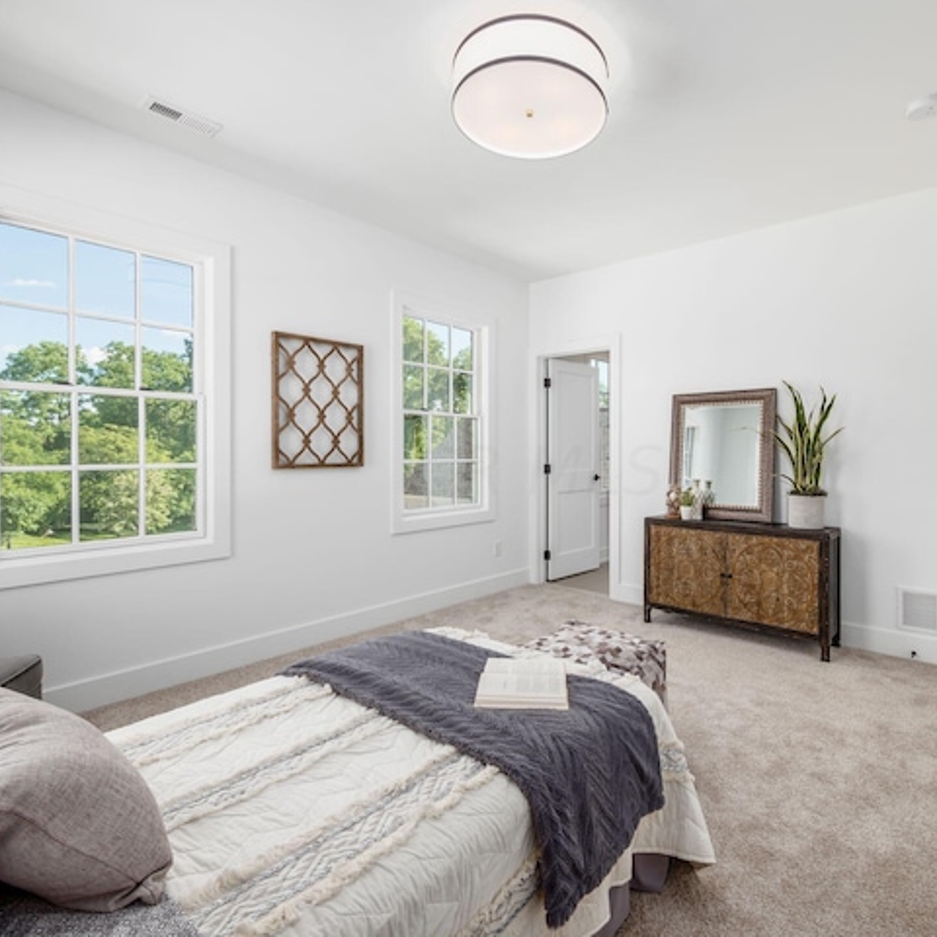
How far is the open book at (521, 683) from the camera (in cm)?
160.7
